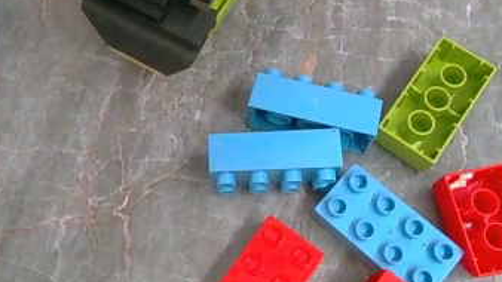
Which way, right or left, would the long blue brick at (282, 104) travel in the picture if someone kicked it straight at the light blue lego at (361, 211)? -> right
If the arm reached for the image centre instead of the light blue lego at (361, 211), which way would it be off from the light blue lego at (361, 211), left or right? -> left
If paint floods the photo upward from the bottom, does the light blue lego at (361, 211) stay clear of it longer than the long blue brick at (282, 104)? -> no
